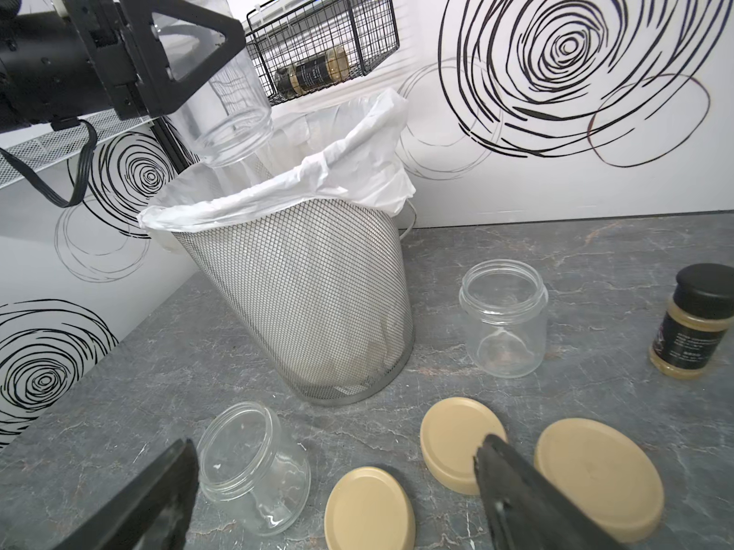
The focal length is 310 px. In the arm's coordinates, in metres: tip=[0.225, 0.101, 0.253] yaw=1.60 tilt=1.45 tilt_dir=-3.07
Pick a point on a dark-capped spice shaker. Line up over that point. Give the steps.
Dark-capped spice shaker: at (695, 324)
Spot straight below the gripper: below the image
Gap right in the image ≈ 0.258 m
Gap up in the image ≈ 0.149 m
Image right, in the arm's axes = (cos(yaw), sin(yaw)) = (cos(1.60), sin(1.60)) = (-0.029, 1.000)
Image up, in the arm's axes = (-sin(yaw), cos(yaw)) = (-1.000, -0.029)
Move = gap right × image right + gap up × image up = 0.258 × (-0.029, 1.000) + 0.149 × (-1.000, -0.029) = (-0.156, 0.254) m
New position = tip + move = (0.225, 0.101) + (-0.156, 0.254) = (0.069, 0.355) m
Length of the move = √((-0.156)² + 0.254²) = 0.298 m
Lined up before moving (within 0.02 m)? 0.298 ≥ 0.02, so no
